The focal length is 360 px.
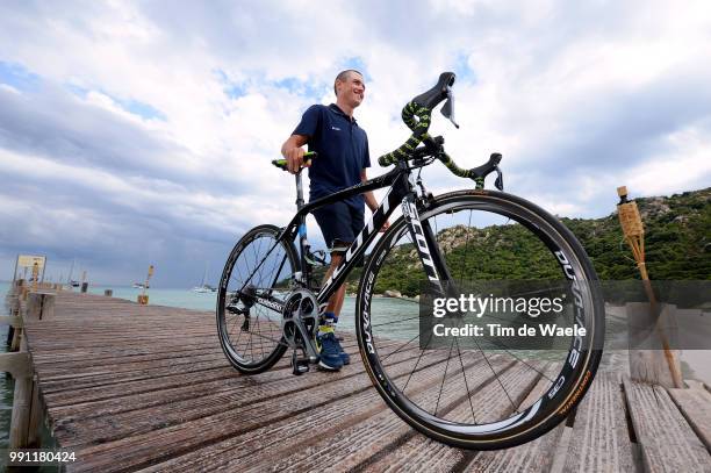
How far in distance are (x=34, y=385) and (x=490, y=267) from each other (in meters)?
4.67

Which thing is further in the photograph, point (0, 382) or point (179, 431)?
point (0, 382)

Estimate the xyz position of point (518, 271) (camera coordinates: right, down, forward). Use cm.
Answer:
(82, 17, 178)

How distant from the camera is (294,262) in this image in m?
2.78

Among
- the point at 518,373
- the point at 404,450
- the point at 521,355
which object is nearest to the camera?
the point at 404,450

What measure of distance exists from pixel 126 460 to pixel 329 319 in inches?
54.6

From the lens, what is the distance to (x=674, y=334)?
129 inches

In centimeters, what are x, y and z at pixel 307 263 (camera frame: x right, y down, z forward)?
(-36, 20, 267)

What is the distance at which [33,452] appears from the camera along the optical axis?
183 centimetres

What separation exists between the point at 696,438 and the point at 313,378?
91.7 inches

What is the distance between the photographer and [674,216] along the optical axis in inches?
1259

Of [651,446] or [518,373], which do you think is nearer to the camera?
[651,446]

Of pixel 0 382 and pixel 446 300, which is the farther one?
pixel 0 382

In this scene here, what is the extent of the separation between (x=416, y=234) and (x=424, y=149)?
0.46 m

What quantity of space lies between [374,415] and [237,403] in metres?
0.82

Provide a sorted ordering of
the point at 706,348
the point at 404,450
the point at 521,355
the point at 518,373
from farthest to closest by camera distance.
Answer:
the point at 706,348
the point at 521,355
the point at 518,373
the point at 404,450

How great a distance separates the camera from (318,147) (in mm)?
3104

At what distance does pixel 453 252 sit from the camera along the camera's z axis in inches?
77.2

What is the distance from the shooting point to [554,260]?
4.71 ft

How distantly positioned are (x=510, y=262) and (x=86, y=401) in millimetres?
2537

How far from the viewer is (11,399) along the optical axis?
7375mm

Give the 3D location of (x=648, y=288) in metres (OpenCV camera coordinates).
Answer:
(2.86, 0.51, 3.48)

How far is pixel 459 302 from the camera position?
5.60 feet
